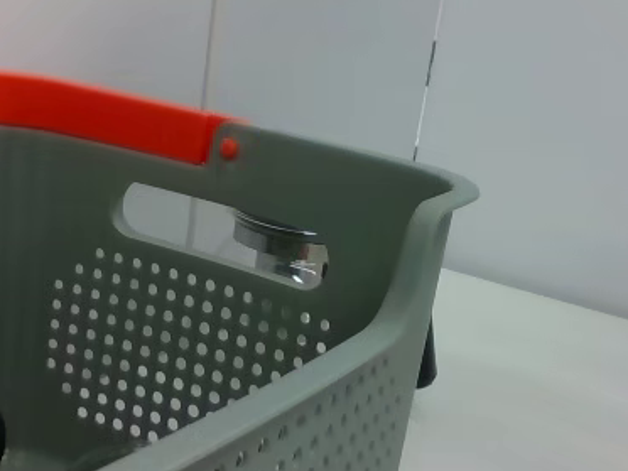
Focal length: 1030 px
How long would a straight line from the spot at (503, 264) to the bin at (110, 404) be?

54.9 centimeters.

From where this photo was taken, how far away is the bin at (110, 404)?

48.5 centimeters.

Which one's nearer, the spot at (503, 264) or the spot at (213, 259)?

The spot at (213, 259).

